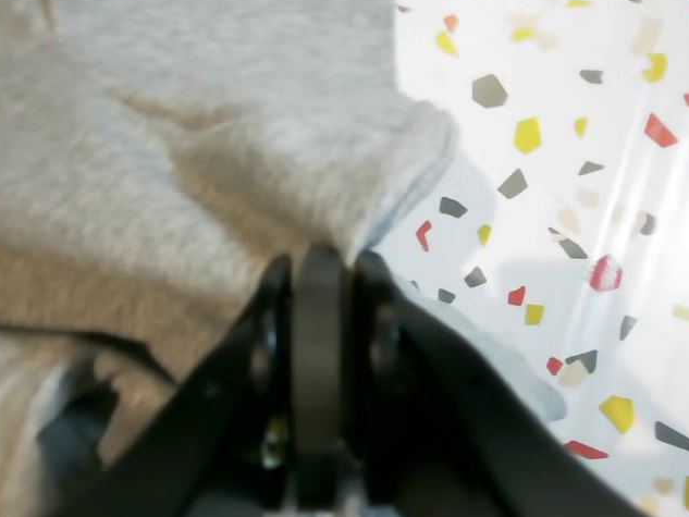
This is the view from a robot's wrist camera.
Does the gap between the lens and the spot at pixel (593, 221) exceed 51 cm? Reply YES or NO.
NO
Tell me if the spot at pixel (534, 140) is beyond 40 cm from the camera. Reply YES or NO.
NO
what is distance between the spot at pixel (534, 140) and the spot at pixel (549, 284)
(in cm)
5.6 cm
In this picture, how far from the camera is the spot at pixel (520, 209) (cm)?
22.9 cm
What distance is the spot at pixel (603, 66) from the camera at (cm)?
24.0 cm
